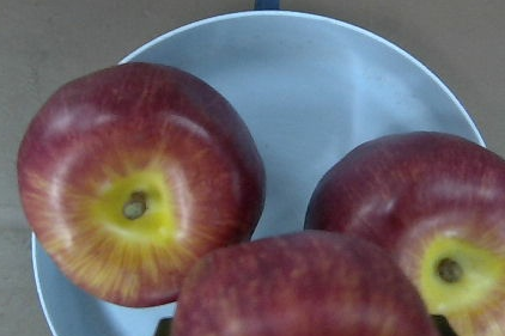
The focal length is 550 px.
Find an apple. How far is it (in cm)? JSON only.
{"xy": [141, 171], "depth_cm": 15.9}
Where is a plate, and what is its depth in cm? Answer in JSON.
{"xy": [317, 85], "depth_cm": 22.0}
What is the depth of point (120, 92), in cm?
16.3
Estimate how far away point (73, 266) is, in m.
0.163
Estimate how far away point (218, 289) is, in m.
0.121
